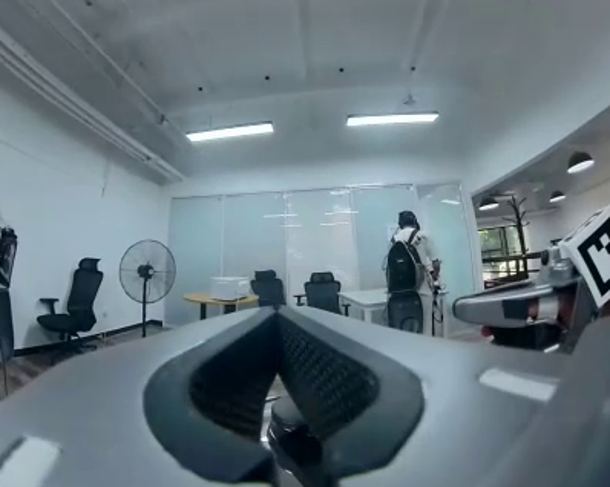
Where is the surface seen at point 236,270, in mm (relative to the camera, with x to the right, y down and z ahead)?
(-1158, 481, 3885)

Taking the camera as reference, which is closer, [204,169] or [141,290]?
[141,290]

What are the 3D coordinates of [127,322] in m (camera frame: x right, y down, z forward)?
(-2.801, 1.409, 3.129)

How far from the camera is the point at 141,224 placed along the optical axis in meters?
3.46

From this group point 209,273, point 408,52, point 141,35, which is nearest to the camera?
point 141,35

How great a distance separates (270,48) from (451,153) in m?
3.84

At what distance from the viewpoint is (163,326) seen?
3.83 meters

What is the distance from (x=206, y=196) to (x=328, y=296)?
2814mm

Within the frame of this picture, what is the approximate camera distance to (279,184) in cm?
404.3

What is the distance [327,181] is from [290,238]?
3.985ft

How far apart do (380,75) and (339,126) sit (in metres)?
1.30

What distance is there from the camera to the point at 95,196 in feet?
8.04

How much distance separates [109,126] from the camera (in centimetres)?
198.8

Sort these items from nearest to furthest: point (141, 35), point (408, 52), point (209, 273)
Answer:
point (141, 35) < point (408, 52) < point (209, 273)

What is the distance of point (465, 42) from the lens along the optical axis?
222.7cm

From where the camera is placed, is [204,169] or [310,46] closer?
[310,46]

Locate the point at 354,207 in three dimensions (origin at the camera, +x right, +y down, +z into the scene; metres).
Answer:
(0.878, -0.615, 3.990)

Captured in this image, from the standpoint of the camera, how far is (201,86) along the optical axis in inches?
113.03

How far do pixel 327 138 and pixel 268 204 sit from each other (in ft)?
5.56

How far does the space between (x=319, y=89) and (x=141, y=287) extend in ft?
12.20

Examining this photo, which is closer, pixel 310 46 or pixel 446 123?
pixel 310 46

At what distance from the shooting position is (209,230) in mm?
3968

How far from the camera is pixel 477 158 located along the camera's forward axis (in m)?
3.60
